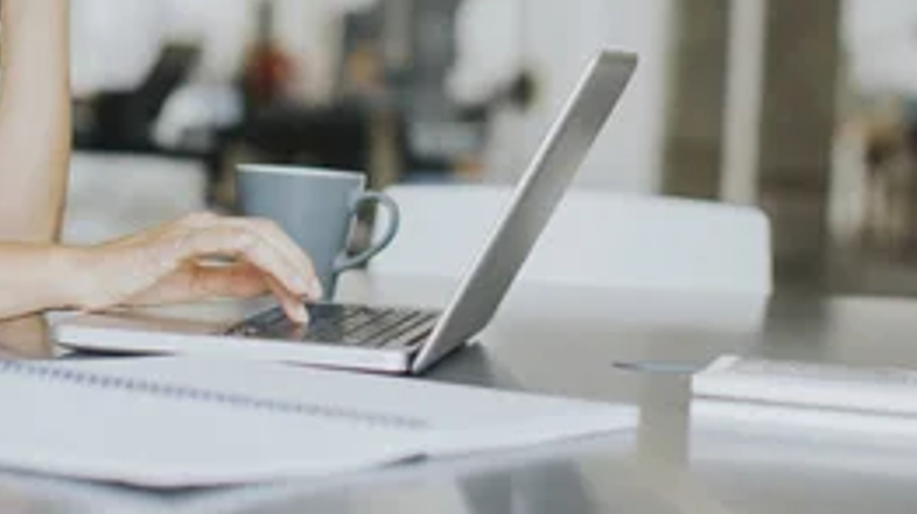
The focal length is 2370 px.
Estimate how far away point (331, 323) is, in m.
1.429
